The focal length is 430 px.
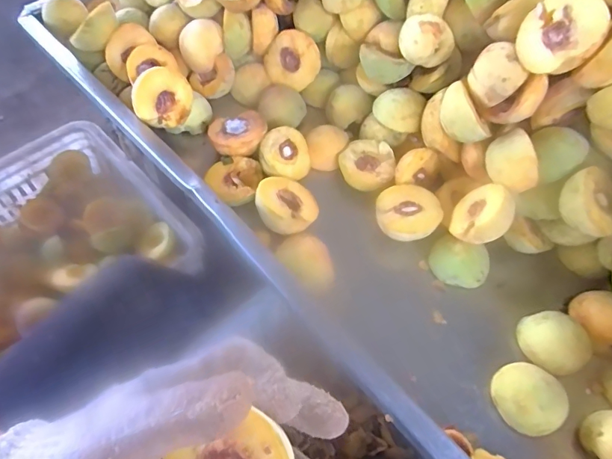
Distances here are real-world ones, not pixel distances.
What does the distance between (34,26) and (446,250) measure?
630mm

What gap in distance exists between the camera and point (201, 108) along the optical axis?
1.898 feet

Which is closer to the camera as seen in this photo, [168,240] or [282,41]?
[282,41]

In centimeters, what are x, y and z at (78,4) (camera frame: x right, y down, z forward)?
(-32.2, -31.9, 59.1)

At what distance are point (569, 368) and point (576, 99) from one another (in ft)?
0.831

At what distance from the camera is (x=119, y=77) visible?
0.567 m

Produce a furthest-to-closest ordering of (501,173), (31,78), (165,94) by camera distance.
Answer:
(31,78) > (165,94) > (501,173)

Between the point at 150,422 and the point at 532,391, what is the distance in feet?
1.187

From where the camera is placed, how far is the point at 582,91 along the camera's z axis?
1.394 ft

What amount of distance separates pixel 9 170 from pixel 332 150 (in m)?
0.535

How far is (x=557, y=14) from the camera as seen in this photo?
39.7 cm

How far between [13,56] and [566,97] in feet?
4.575

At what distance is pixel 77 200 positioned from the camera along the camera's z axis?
70.0 centimetres

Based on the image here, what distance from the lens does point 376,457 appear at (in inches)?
28.28

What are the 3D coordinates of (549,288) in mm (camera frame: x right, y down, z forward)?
(259, 63, 487)

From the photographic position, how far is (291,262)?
45.4 centimetres

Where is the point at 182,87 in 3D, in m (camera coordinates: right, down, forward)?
(-0.151, -0.174, 0.521)

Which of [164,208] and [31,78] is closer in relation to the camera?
[164,208]

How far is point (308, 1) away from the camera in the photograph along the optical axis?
55.4 cm

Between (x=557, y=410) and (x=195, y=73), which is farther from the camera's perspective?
(x=195, y=73)

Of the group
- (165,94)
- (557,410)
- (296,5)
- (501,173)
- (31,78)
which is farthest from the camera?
(31,78)

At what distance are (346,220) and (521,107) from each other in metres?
0.215

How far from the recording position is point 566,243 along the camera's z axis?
47.1 cm
